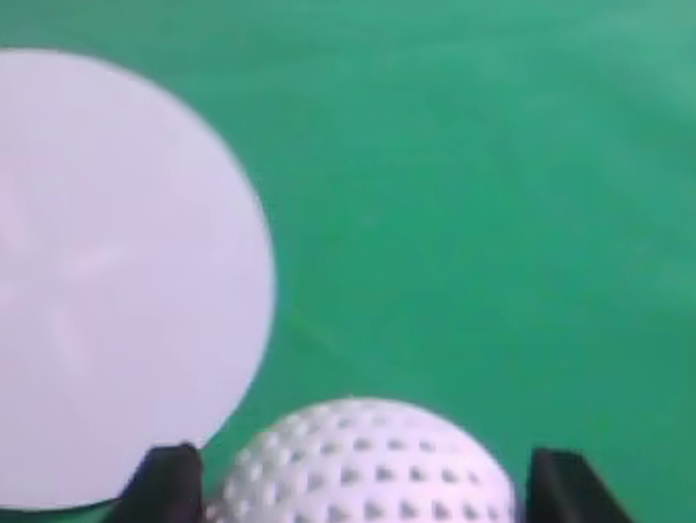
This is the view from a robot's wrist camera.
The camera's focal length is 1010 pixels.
which one closer to camera, the round white plate at (25, 273) or pixel (550, 513)? Tell me briefly.

Looks like pixel (550, 513).

How far back from the lens is pixel (449, 207)? Tell me briefly.

26.7 centimeters from the camera.

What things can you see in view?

White dimpled ball, round white disc, green surface, dark gripper fingertips

Between the round white plate at (25, 273) and the teal-green table at (684, 116), what's the distance? Answer in a sentence.

That's roughly 17.5 centimeters.

Camera distance of the teal-green table at (684, 116)? Tell me briefly.

About 26.5 centimeters from the camera.

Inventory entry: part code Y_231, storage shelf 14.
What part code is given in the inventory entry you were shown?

The part code is Y_231.

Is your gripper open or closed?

My gripper is open, with its fingers apart on either side of a white dimpled ball.

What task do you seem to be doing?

Picking up or placing a dimpled ball

